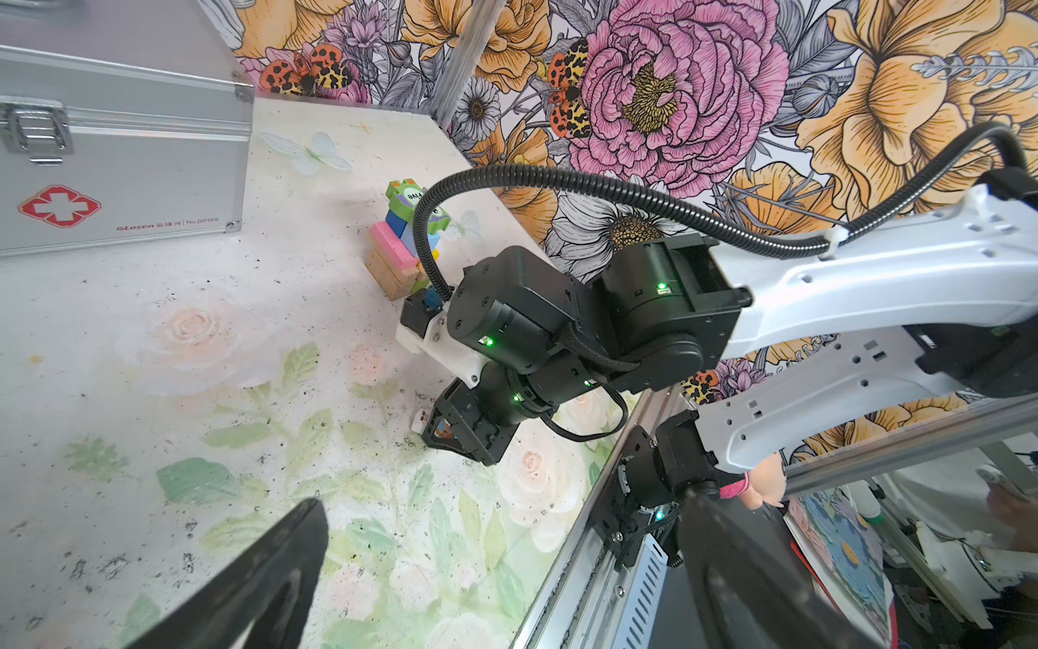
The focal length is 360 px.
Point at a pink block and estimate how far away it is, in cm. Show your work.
Location: (391, 246)
Edge pixels: (373, 226), (408, 268)
Size in the image = √((408 − 373)² + (268 − 226)²) = 55 px
Physical size ≈ 6.4 cm
Distance = focal length × physical size ÷ size in the image = 360 × 6.4 ÷ 55 = 41.9 cm
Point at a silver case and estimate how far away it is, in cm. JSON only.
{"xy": [124, 77], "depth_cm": 24.6}
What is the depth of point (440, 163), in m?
0.717
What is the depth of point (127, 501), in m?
0.246
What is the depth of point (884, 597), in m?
0.645
